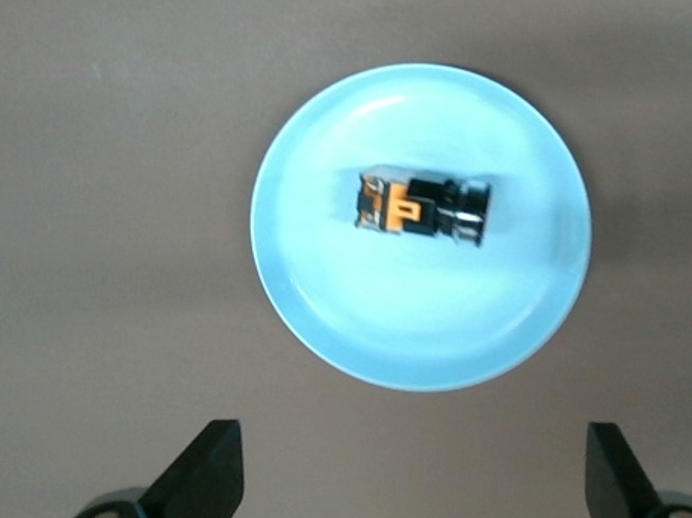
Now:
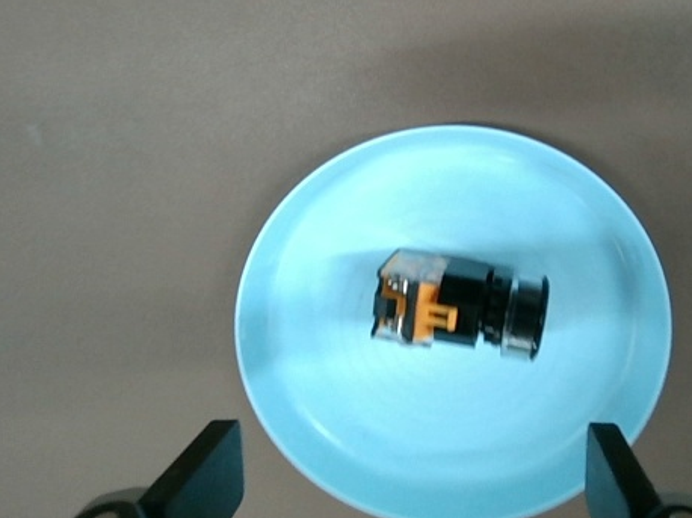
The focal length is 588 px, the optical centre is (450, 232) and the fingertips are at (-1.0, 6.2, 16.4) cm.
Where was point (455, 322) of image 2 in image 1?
[418, 214]
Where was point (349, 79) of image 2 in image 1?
[342, 29]
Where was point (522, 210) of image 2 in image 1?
[476, 136]
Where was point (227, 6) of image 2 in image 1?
out of view
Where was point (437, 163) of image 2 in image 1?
[410, 96]
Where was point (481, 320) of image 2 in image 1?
[437, 213]
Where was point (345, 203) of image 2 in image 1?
[337, 126]
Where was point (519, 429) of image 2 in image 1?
[471, 312]
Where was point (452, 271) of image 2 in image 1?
[418, 177]
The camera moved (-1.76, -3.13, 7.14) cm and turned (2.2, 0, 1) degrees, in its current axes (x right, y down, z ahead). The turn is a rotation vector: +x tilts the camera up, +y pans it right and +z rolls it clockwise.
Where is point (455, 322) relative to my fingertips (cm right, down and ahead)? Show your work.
Same point in image 1: (418, 214)
Lens distortion: small
Corrected for the turn = (418, 214) rotated by (-2.2, 0, -1) degrees = (418, 237)
Shift in y = 237 - 322 = -85 px
Pixels from centre = 237 - 232 = 5 px
Depth = (focal length × move down - pixels from centre × move ahead) / shift = (588 × (-3.13) - 5 × 7.14) / (-85) = (-1840.44 - 35.7) / (-85) = -1876.14 / (-85) = 22.1 cm
Right of the camera = (x - centre x) × depth / focal length = (455 - 450) × 22.1 / 588 = 0.2 cm
Down from the camera = (y - centre y) × depth / focal length = (322 - 232) × 22.1 / 588 = 3.4 cm
Offset = (right, down, depth) - fingertips = (0.2, 3.4, 22.1) - (-1.0, 6.2, 16.4) = (1.2, -2.8, 5.7) cm
Between the fingers? no
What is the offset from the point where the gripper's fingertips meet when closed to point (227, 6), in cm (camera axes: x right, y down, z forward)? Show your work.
Same point in image 1: out of view, so can't triangulate
Estimated depth ≈ 23.3 cm
Right of the camera ≈ -8.9 cm
Down from the camera ≈ -9.1 cm
Offset = (right, down, depth) - fingertips = (-8.9, -9.1, 23.3) - (-1.0, 6.2, 16.4) = (-7.9, -15.3, 6.9) cm
Between the fingers? no
